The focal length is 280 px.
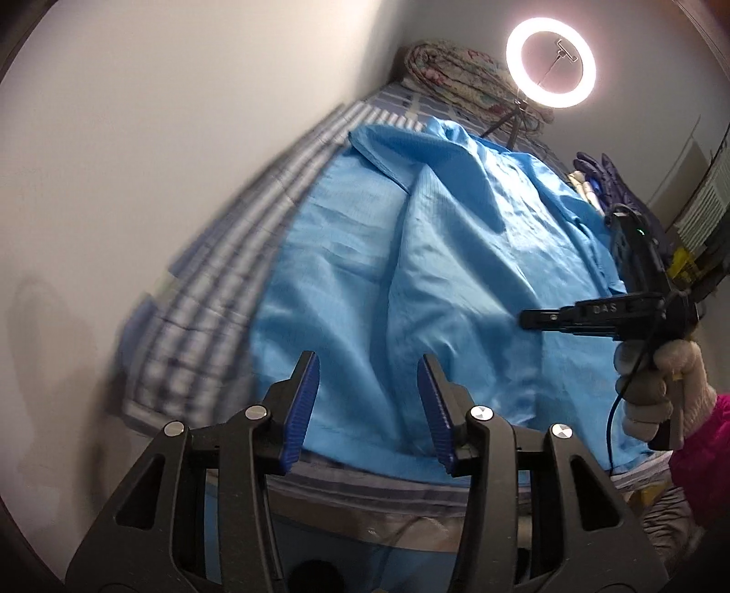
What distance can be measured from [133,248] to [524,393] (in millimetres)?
367

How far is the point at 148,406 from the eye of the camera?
0.144m

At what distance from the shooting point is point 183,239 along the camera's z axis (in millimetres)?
229

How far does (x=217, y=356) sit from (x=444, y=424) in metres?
0.167

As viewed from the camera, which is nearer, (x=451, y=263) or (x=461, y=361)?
(x=461, y=361)

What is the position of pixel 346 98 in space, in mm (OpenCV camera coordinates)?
(-44, -469, 573)

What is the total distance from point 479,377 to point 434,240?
14.5 cm

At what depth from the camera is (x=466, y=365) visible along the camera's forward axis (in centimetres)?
21.7

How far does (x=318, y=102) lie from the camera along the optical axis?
43.0 centimetres

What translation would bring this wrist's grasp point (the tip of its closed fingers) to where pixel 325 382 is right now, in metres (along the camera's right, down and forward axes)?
(-0.028, 0.030, 0.062)

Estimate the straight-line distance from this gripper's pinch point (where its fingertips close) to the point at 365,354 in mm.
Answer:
83

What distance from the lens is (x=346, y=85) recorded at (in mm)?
525

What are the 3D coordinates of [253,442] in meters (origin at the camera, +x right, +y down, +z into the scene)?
(-0.029, 0.040, 0.062)

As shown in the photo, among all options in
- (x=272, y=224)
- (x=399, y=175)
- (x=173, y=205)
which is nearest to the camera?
(x=173, y=205)

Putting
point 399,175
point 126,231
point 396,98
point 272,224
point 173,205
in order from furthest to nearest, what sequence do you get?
point 396,98, point 399,175, point 272,224, point 173,205, point 126,231

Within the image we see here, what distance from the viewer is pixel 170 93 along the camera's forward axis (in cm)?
13.6

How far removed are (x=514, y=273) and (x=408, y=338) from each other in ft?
0.488

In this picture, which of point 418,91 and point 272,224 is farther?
point 418,91

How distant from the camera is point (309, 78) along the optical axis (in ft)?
1.138

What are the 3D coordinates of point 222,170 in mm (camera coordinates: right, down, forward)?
(-154, -130, 258)

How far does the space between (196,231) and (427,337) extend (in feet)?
0.795

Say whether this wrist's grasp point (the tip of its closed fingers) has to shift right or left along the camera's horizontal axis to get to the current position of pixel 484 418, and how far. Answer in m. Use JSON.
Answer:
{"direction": "right", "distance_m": 0.034}

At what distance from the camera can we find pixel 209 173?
23.7 centimetres

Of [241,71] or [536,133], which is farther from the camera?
[536,133]

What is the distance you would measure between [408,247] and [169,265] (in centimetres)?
23.1

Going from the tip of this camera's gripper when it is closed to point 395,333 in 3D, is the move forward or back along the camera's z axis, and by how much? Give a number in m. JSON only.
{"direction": "forward", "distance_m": 0.090}

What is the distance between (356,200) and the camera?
0.322 m
